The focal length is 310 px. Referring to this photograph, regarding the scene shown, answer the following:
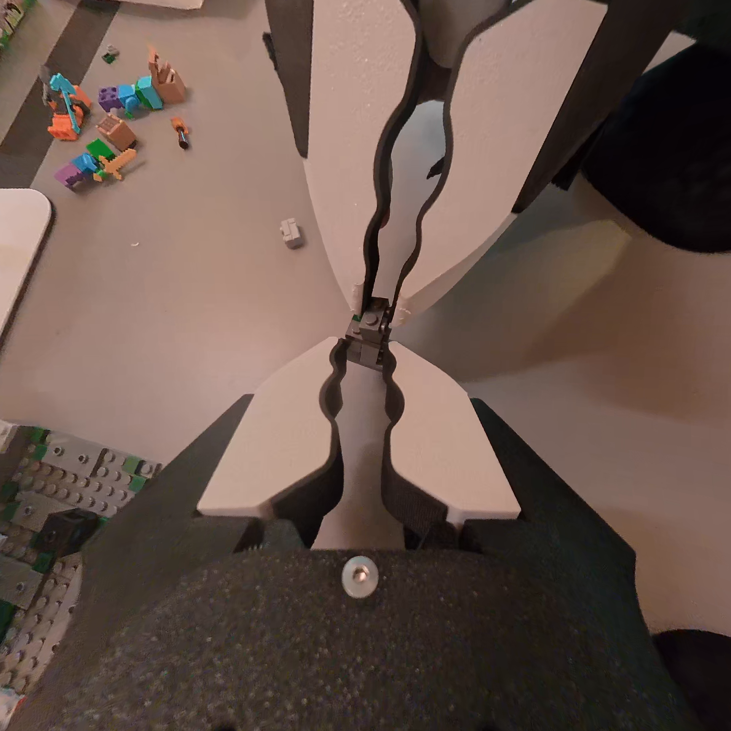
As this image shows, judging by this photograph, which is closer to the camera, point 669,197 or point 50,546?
point 50,546

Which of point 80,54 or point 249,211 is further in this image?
point 80,54

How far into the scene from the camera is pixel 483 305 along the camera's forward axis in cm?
18.3

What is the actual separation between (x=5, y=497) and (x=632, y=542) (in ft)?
1.070

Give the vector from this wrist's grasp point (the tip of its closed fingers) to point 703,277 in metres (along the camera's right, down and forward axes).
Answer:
(0.196, -0.041, 0.033)

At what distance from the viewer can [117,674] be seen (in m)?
0.039

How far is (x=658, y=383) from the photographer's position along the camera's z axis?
0.163m

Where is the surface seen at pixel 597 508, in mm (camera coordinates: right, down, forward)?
(114, 70, 150)

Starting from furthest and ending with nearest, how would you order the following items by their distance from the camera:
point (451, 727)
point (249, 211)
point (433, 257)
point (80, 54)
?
point (80, 54), point (249, 211), point (433, 257), point (451, 727)

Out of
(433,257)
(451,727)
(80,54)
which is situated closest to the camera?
(451,727)

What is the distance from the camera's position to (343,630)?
0.043m

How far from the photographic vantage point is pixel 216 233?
21.4 centimetres

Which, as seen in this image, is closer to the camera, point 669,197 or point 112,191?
point 669,197

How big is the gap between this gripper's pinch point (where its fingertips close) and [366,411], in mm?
46

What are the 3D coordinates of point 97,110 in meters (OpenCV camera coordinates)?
(-0.226, -0.215, 0.258)

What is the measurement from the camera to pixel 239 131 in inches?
9.38

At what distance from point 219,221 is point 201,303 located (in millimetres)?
64

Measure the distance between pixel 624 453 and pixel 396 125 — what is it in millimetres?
180

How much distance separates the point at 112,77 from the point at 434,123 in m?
0.285

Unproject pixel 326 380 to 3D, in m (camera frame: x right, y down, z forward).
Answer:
(-0.013, 0.005, 0.100)

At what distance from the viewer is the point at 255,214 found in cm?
21.6

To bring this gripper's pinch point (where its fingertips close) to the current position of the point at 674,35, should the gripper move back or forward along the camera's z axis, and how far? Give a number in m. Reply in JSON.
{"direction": "forward", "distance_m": 0.082}

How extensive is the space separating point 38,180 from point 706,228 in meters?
0.458

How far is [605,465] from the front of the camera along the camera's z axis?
0.508ft

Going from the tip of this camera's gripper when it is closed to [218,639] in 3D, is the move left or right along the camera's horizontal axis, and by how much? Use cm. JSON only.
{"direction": "left", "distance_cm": 1.9}

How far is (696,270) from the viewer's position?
178 millimetres

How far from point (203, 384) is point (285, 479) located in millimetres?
142
